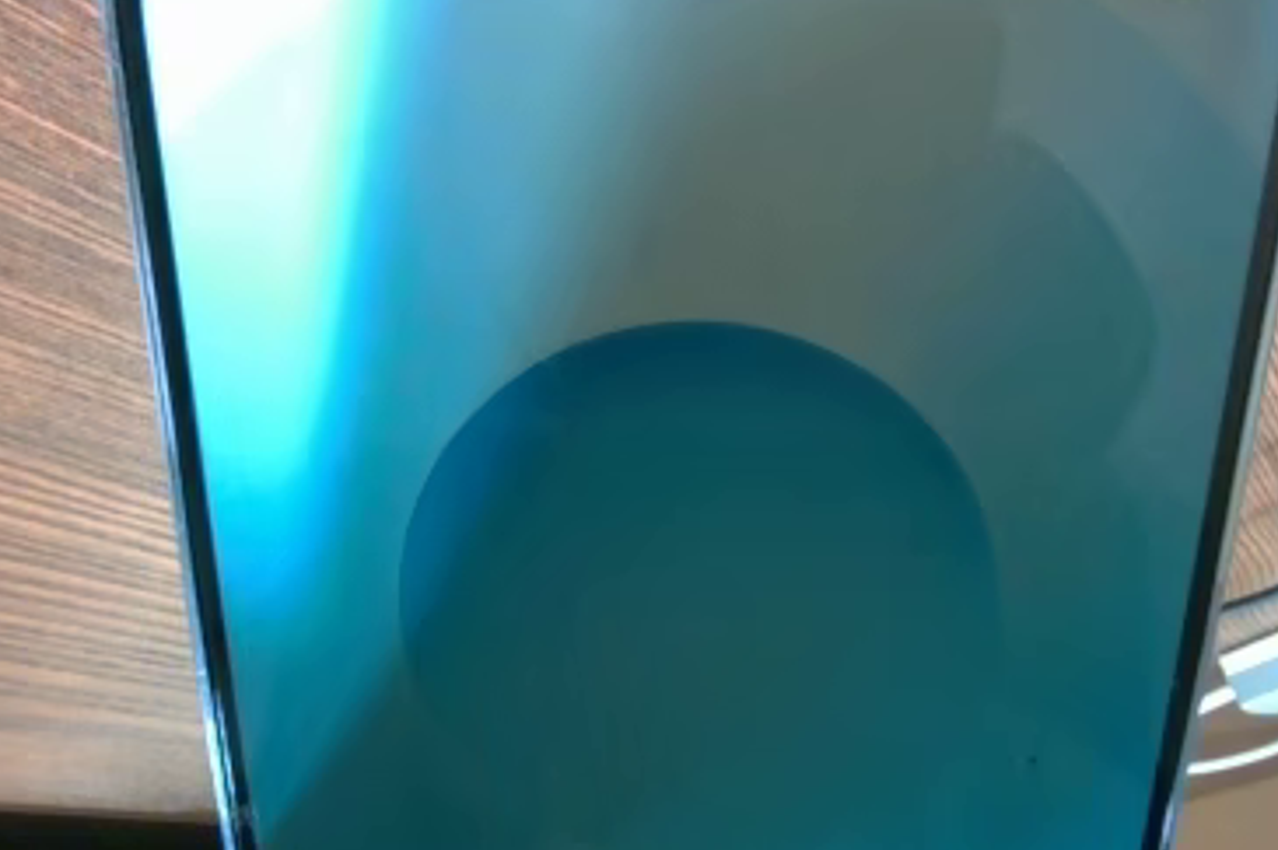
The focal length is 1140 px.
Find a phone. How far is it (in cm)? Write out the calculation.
Location: (712, 264)
Endpoints: (190, 577), (1216, 577)
Apparent span = 1216 - 190 = 1026 px
Physical span: about 6.8 cm
Depth = focal length * physical span / apparent span = 1140 * 6.8 / 1026 = 7.6 cm
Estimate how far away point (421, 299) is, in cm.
7.0
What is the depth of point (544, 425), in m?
0.07
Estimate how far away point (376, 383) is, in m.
0.07
